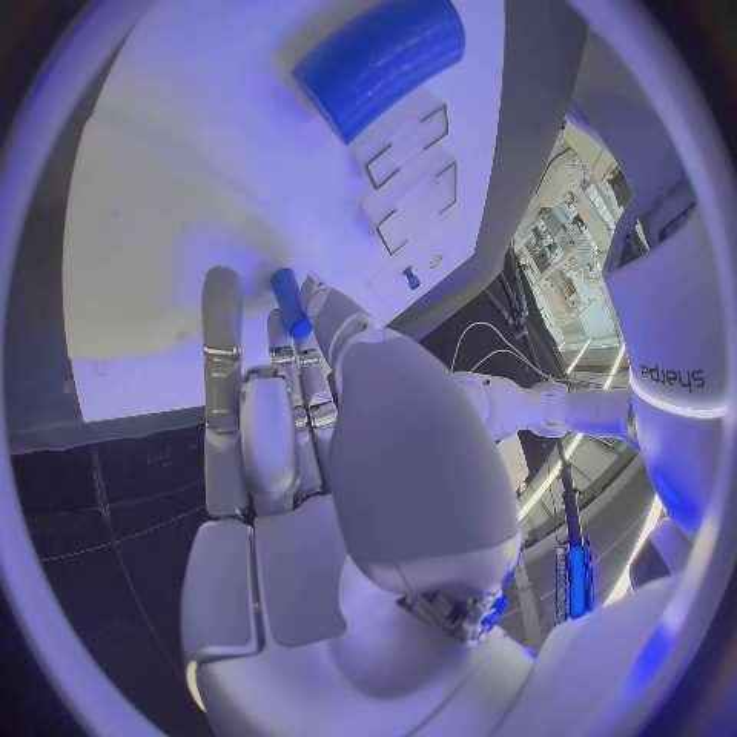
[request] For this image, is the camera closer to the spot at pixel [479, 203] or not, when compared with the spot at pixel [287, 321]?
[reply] no
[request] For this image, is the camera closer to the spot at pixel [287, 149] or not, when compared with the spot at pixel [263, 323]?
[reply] yes
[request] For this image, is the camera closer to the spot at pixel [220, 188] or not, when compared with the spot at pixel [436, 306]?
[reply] yes
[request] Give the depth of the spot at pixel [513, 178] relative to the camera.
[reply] ~6.6 inches
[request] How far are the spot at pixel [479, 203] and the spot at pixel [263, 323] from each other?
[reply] ~9.9 inches
